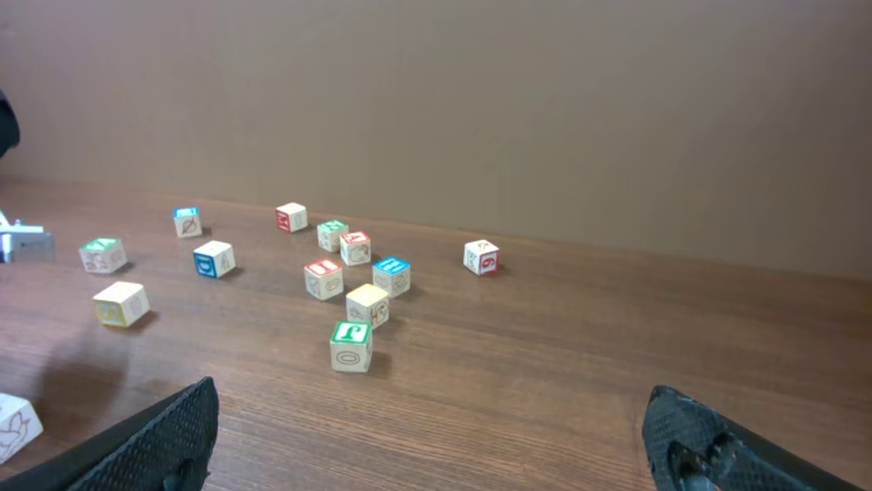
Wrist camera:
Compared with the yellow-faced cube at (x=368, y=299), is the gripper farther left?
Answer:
no
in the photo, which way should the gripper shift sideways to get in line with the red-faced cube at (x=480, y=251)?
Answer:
right
